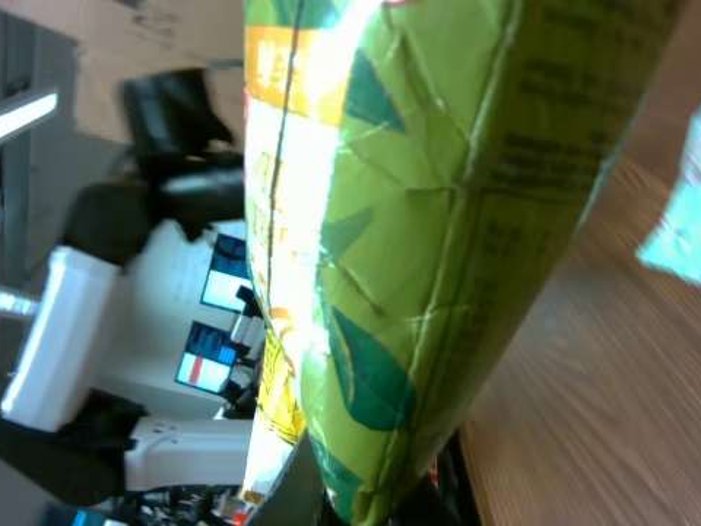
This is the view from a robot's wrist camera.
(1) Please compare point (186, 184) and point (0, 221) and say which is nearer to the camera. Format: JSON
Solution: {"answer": "point (186, 184)"}
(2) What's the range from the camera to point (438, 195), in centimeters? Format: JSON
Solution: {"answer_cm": 5.8}
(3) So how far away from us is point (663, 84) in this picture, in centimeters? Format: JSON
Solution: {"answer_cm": 42.9}
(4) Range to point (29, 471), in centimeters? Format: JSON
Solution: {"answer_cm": 43.4}
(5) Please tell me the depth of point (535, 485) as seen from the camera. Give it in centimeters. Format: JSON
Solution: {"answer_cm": 42.4}
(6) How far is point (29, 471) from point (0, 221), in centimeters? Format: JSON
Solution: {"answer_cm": 315.7}
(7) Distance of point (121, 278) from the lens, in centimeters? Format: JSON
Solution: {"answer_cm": 40.2}
